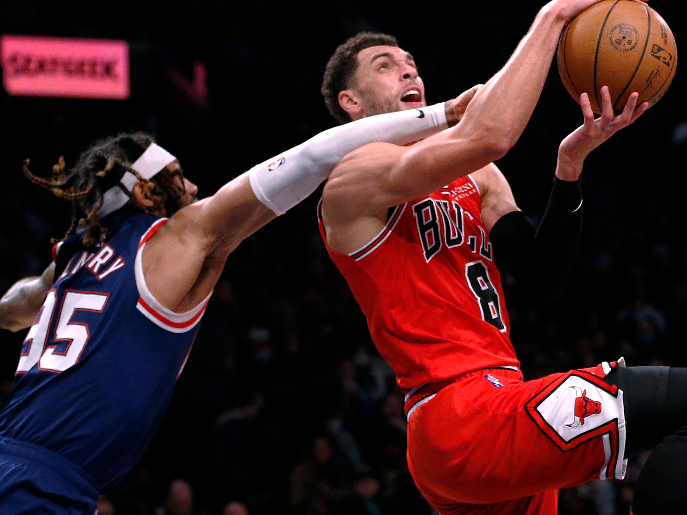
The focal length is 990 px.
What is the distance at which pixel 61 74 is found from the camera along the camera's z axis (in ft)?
42.5

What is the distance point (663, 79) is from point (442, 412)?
49.8 inches

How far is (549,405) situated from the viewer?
291cm

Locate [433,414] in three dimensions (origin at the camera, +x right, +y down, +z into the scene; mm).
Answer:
(281, 492, 3102)

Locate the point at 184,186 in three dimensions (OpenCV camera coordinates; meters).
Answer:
(-0.56, -0.25, 3.49)

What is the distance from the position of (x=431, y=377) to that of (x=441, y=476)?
309 mm

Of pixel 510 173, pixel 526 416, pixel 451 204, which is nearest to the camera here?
pixel 526 416

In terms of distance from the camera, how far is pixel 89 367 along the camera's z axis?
299 cm

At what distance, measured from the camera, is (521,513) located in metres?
3.29

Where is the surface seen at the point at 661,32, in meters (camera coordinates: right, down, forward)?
(1.01, -0.72, 3.15)

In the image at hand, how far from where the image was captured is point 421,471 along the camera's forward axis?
124 inches

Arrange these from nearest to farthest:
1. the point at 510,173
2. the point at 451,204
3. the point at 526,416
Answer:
the point at 526,416
the point at 451,204
the point at 510,173

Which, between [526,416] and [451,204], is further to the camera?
[451,204]

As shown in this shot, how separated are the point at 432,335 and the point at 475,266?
0.34 meters

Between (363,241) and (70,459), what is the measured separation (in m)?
1.14

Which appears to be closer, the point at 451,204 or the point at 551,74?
the point at 451,204

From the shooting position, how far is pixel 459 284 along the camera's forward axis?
10.9 feet

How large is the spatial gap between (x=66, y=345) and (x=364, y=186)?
1041mm

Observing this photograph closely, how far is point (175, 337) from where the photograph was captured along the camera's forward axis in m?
3.12

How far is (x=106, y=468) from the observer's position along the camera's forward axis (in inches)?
118

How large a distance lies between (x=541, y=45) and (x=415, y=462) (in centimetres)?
136

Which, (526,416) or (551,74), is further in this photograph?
(551,74)

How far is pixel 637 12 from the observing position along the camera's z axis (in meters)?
3.12
